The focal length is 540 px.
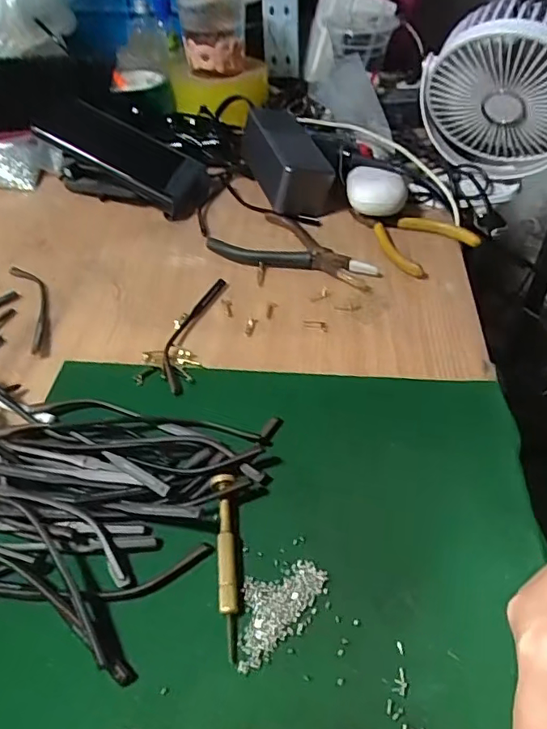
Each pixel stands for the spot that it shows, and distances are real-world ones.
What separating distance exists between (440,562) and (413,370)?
0.14 metres

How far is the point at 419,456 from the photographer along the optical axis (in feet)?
1.09

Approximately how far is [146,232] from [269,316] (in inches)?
7.52

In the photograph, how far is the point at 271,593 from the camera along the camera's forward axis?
0.898ft

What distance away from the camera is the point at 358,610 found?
0.877 feet

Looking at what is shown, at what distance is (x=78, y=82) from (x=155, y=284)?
0.935ft

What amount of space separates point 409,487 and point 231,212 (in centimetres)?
34.5

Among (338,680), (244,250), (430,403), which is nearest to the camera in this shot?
(338,680)

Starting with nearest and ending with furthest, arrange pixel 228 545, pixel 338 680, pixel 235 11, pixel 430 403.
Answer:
pixel 338 680
pixel 228 545
pixel 430 403
pixel 235 11

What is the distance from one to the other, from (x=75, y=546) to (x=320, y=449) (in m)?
0.15

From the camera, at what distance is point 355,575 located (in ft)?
0.92

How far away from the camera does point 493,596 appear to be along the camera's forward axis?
268 mm

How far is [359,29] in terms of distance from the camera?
0.70 m

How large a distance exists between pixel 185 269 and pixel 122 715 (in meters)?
0.34

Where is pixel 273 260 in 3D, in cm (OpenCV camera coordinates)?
(0.0, -9.2, 48.0)

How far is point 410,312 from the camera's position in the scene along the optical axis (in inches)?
16.81

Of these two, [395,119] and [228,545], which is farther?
[395,119]

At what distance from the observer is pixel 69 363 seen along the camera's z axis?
0.41 metres

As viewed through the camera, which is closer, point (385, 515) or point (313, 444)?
point (385, 515)

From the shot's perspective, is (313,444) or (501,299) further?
(501,299)

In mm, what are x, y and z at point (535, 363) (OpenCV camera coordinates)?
(630, -3, 1309)

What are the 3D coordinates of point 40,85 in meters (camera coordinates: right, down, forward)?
(-0.247, -0.295, 0.575)

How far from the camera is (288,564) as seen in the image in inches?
11.21
